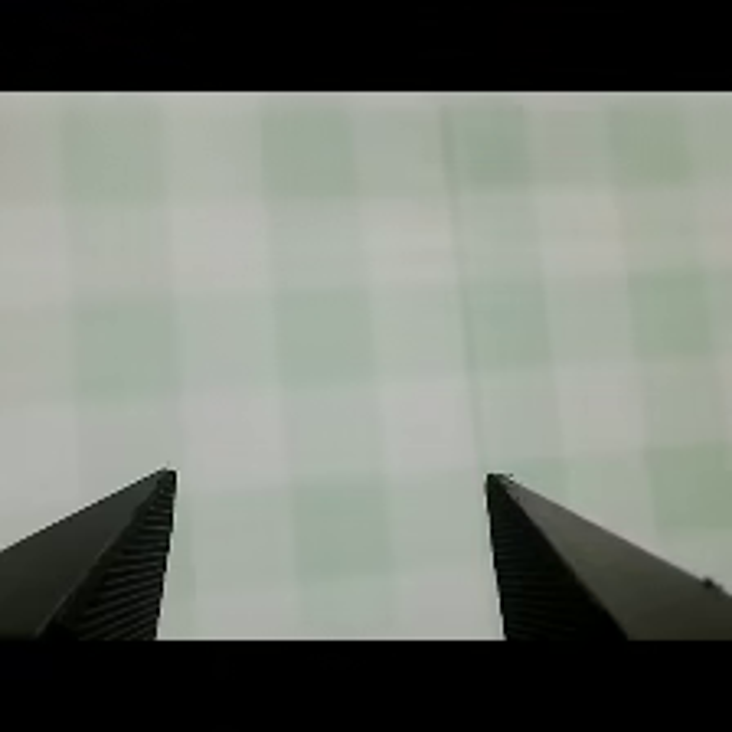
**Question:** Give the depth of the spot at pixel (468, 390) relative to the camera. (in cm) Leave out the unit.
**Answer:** 32.9

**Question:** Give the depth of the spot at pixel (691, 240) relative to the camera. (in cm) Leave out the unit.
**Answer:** 35.7

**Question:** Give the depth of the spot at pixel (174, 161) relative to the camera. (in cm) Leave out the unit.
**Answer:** 31.6

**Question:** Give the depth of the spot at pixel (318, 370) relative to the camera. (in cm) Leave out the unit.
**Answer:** 31.8

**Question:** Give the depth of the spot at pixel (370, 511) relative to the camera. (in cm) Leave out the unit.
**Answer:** 31.6

